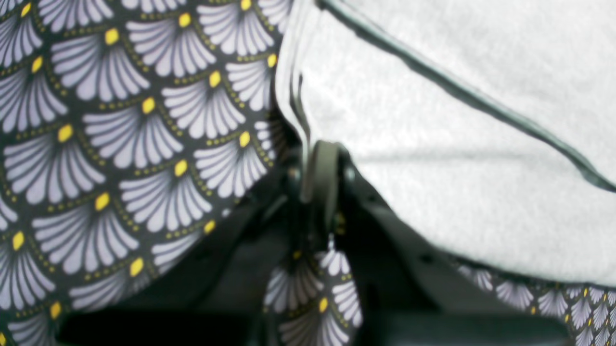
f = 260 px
How far away does the spot at pixel (33, 258) sit from the point where this was shot? Reply in plain English. Answer: The range from the camera to the spot at pixel (33, 258) is 8.5cm.
How far away does the spot at pixel (212, 139) sit from the point where this was shot? Reply in plain English. Answer: The range from the camera to the spot at pixel (212, 139) is 10.6cm.
How far away does the spot at pixel (389, 18) sit from the point where this was shot? Reply in plain English. Answer: The range from the camera to the spot at pixel (389, 18) is 13.5cm.
How far away does the spot at pixel (265, 51) sit from the point where this was shot? Reply in plain English. Answer: The range from the camera to the spot at pixel (265, 51) is 11.7cm.
